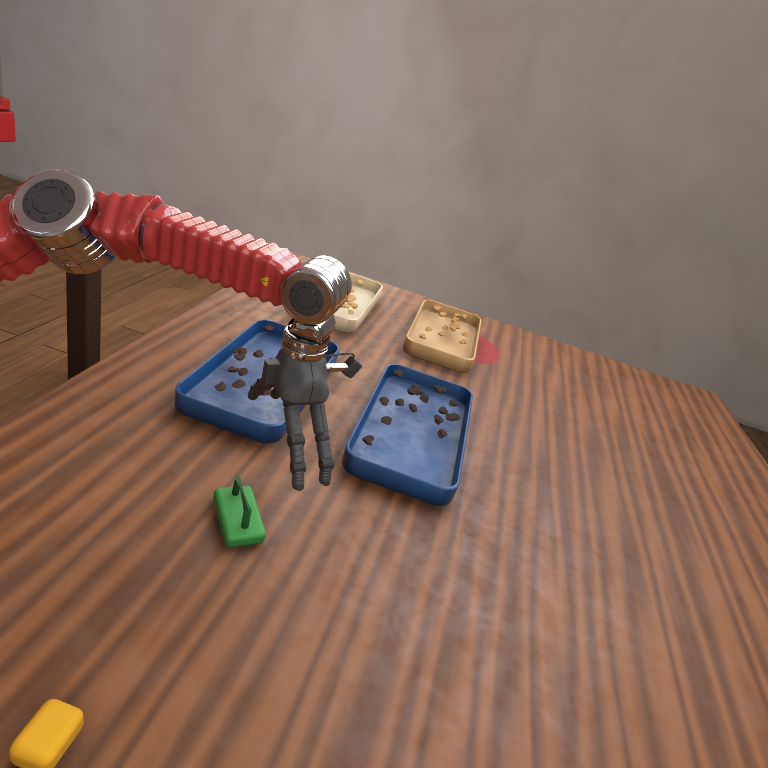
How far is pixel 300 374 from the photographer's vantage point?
0.696m

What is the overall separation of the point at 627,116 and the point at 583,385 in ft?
7.703

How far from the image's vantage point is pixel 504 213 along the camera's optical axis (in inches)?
141.17

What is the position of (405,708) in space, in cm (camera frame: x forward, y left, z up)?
(66.5, -2.6, -39.1)

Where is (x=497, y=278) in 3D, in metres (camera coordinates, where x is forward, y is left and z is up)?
(3.777, -0.778, 0.723)

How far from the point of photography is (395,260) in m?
3.873

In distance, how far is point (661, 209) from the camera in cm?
338.3

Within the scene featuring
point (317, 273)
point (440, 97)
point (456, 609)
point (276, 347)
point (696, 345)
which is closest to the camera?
point (317, 273)

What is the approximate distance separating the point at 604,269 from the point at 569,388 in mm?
2311

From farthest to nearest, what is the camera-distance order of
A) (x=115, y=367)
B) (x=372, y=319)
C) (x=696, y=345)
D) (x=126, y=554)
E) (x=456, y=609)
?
(x=696, y=345), (x=372, y=319), (x=115, y=367), (x=456, y=609), (x=126, y=554)

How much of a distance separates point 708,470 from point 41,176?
4.975 ft

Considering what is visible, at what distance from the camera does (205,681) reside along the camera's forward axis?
63.0 centimetres

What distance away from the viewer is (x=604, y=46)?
10.145 ft

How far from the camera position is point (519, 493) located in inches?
43.42

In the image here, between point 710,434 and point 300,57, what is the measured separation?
10.547ft

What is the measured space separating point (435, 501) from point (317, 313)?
0.482 meters

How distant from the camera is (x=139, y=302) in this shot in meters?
3.050

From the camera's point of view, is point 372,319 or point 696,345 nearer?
point 372,319

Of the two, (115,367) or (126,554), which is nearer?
(126,554)

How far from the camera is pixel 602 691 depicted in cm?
75.8

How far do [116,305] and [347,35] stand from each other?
2114mm

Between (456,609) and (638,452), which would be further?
(638,452)

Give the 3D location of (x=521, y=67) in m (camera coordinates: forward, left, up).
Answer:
(3.219, -0.803, 1.848)
